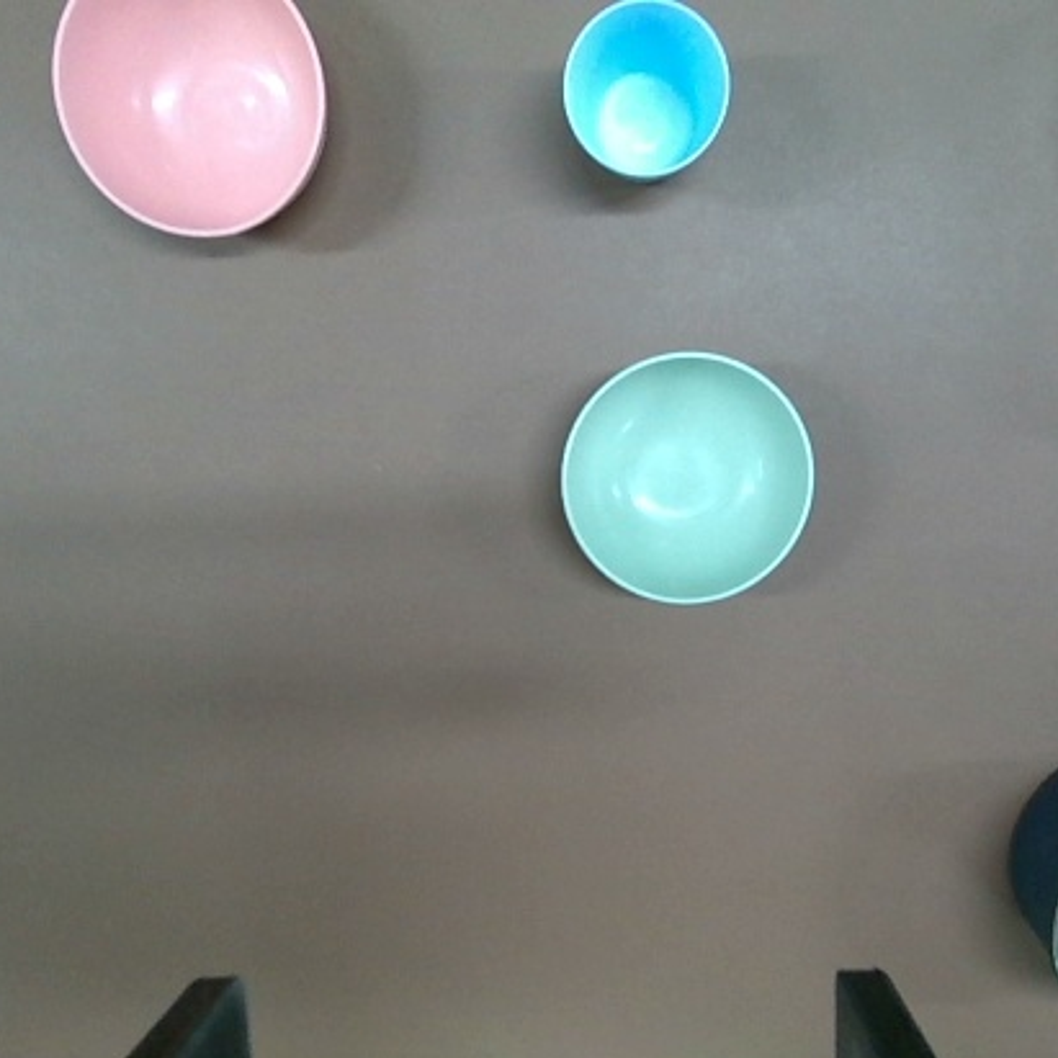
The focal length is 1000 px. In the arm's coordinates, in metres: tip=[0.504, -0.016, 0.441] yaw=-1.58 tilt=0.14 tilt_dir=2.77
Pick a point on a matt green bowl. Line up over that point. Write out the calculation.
Matt green bowl: at (688, 474)
Spot straight below the gripper: (622, 545)
Offset right in the image ≈ 0.039 m
Offset up in the image ≈ 0.037 m
Image right, in the arm's axes = (cos(yaw), sin(yaw)) = (cos(-1.58), sin(-1.58)) = (-0.009, -1.000)
Image up, in the arm's axes = (-sin(yaw), cos(yaw)) = (1.000, -0.009)
Move = offset right × image right + offset up × image up = 0.039 × (-0.009, -1.000) + 0.037 × (1.000, -0.009) = (0.037, -0.039) m
Goal = tip + move = (0.504, -0.016) + (0.037, -0.039) = (0.541, -0.055) m
Distance to move = √(0.037² + (-0.039)²) = 0.054 m
Lined up before moving (within 0.02 m)? 0.054 ≥ 0.02, so no
